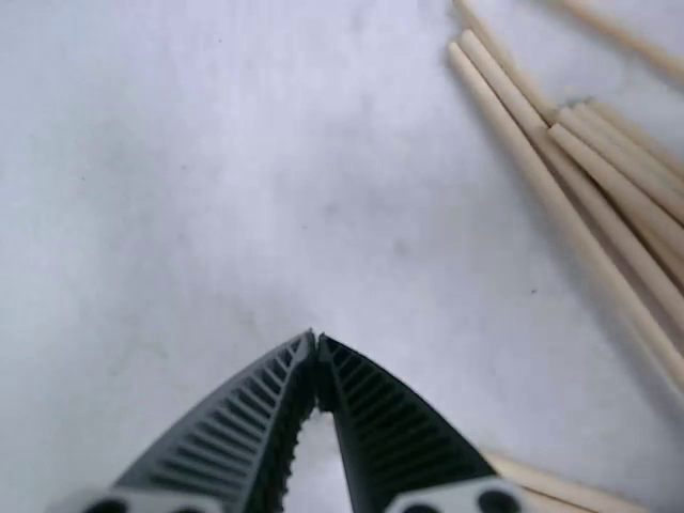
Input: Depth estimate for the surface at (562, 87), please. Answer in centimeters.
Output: 16.1 cm
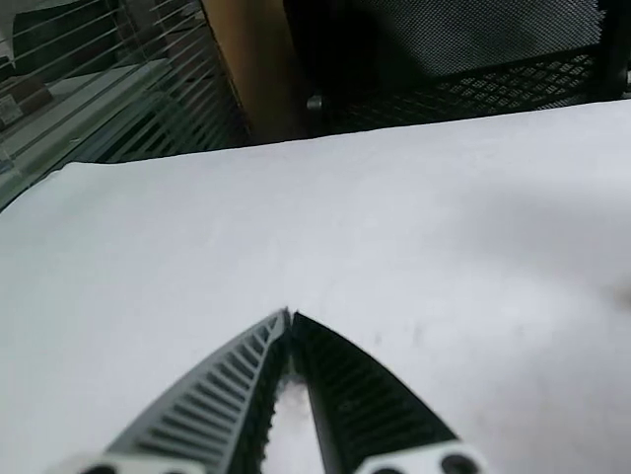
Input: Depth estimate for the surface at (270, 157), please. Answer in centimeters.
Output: 48.8 cm
